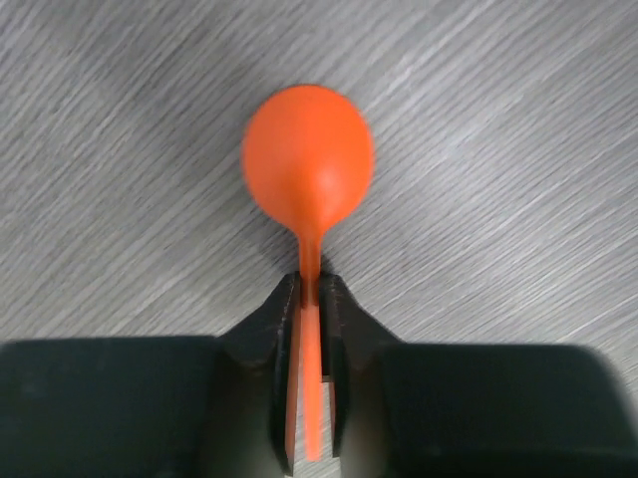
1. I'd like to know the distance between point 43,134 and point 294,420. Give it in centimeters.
around 11.9 centimetres
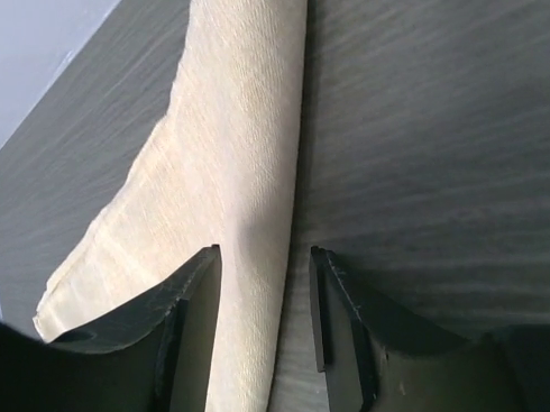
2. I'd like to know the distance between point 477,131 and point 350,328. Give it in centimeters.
around 5.9 centimetres
